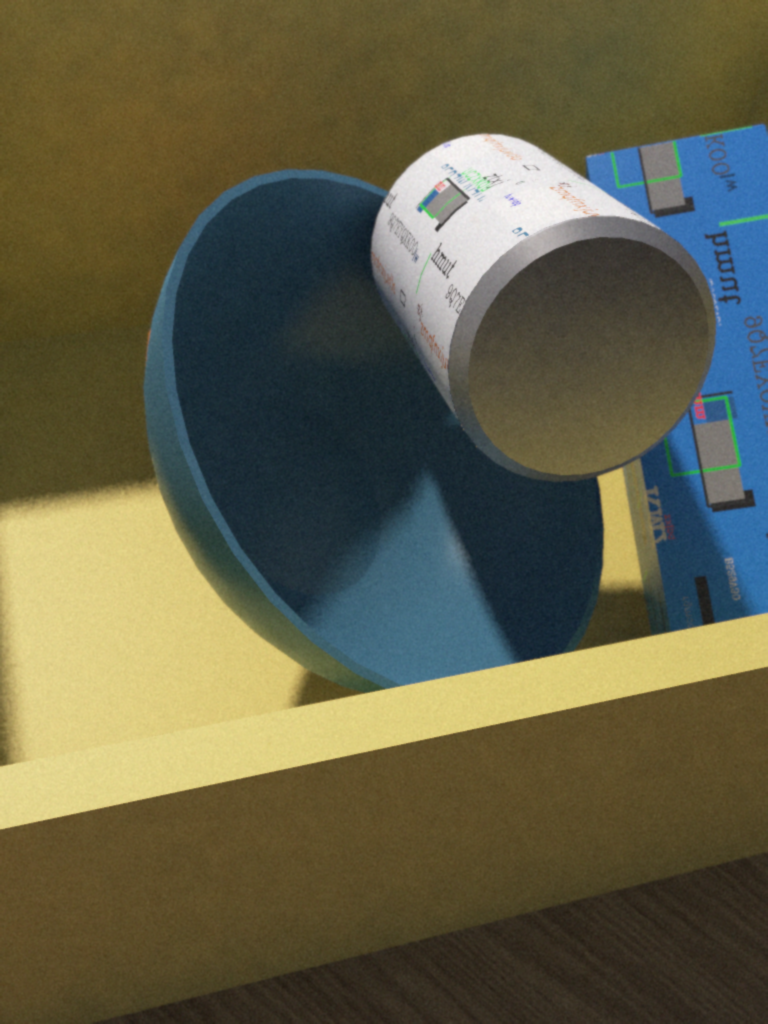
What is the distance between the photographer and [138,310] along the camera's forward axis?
52.5 cm

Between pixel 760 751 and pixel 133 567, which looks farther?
pixel 133 567

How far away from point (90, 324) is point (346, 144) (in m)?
0.139

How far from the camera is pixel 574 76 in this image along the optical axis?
1.586 feet

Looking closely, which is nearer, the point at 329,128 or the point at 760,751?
the point at 760,751

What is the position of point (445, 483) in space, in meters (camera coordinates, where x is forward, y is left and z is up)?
(0.431, -0.022, 0.010)

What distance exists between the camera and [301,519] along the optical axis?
1.295 ft

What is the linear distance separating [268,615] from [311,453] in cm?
11.4

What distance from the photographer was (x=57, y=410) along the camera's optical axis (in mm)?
501

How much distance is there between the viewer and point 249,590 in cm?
30.2

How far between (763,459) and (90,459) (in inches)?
10.38

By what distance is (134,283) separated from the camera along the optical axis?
1.678 feet

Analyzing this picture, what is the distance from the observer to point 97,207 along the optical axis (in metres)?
0.474

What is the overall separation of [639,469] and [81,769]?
23.2 centimetres

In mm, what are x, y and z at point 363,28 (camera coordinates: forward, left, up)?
(439, 8, 179)

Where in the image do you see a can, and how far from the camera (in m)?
(542,307), 0.300 m

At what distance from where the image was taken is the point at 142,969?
13.20 inches

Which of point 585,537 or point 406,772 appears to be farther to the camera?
point 585,537
